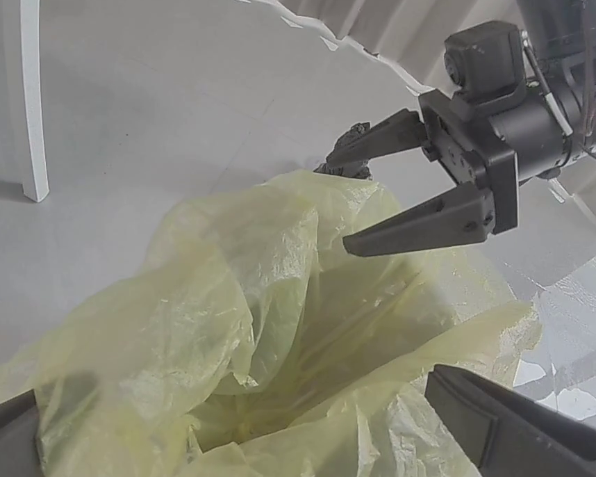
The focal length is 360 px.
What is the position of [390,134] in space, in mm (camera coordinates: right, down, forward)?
(70, -75, 258)

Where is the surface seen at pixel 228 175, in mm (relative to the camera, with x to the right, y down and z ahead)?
(-117, -107, 602)

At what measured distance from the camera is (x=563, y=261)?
3.320 ft

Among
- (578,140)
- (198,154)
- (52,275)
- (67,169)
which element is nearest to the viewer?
(578,140)

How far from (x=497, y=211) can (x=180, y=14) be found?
41.13 inches

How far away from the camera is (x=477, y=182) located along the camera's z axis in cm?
18.2

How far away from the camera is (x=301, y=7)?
115.1cm

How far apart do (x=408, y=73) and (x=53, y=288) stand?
136.1cm

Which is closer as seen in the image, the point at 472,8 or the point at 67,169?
the point at 67,169

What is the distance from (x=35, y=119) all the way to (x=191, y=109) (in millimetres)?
370

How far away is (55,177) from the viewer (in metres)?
0.444

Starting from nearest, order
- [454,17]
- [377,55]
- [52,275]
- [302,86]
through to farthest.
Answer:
[52,275]
[302,86]
[454,17]
[377,55]

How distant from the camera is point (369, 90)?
107.3 centimetres

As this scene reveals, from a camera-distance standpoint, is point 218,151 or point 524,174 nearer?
point 524,174

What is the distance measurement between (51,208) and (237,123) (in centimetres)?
39.9

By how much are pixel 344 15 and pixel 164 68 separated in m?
0.771

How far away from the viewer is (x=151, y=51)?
2.358 ft

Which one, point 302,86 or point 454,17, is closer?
point 302,86

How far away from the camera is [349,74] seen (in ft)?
3.548

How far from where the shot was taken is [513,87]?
0.182 m

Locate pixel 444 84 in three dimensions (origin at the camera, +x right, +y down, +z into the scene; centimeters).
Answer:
(57.5, -57.3, 126.9)

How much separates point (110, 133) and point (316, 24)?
39.34 inches

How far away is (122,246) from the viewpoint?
1.448 ft
